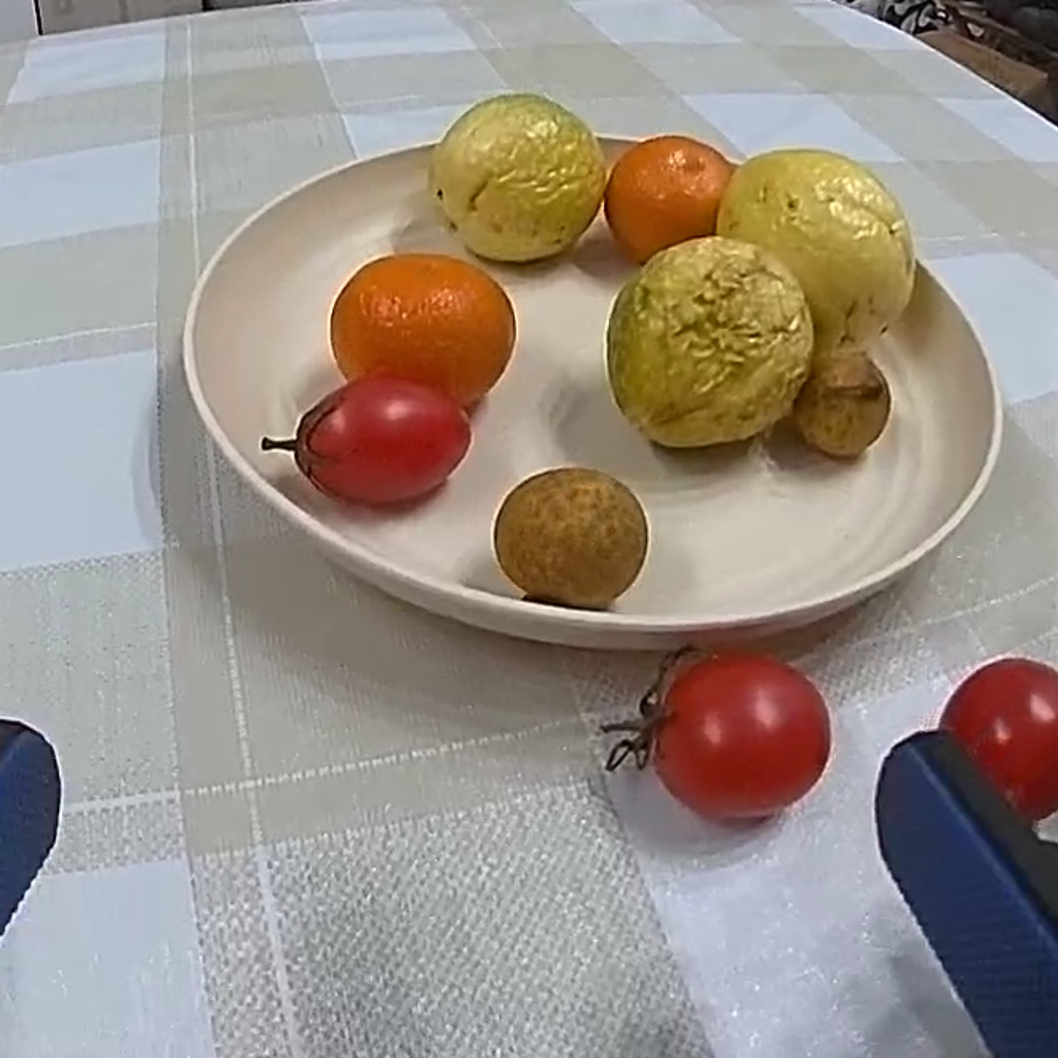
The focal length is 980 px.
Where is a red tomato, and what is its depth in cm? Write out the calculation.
Location: (384, 438)
Opposite edges: (317, 488), (446, 396)
Apparent span = sqrt((446 - 317)**2 + (488 - 396)**2) = 158 px
Actual span ~ 3.7 cm
Depth = focal length * actual span / apparent span = 980 * 3.7 / 158 = 22.9 cm
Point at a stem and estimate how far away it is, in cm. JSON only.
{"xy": [643, 737], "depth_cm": 18.1}
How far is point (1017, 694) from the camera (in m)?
0.161
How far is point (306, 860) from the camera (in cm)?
16.9
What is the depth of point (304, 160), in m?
0.379
